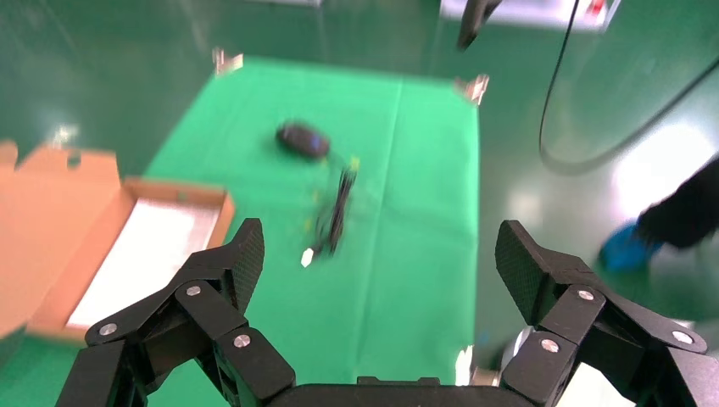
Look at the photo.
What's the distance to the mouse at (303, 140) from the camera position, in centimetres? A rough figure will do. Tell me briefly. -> From the lens, the mouse at (303, 140) is about 66 centimetres away.
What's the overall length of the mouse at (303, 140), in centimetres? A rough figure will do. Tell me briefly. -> Measured along its longest side, the mouse at (303, 140) is about 10 centimetres.
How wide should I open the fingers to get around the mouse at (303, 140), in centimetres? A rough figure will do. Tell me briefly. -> The width across the mouse at (303, 140) works out to 6 centimetres.
